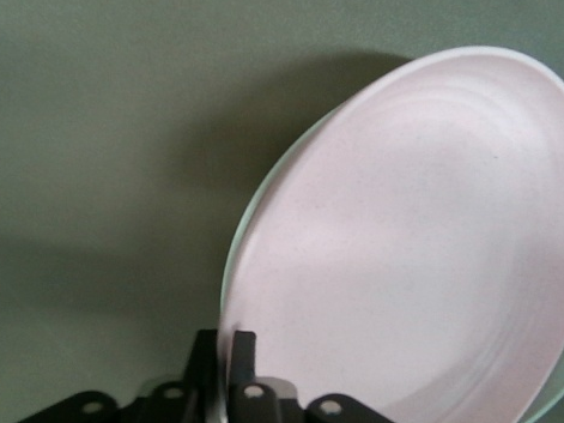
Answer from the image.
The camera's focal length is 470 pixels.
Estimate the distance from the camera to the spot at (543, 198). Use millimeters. 208
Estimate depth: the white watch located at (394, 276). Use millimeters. not visible
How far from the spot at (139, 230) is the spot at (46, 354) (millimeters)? 73
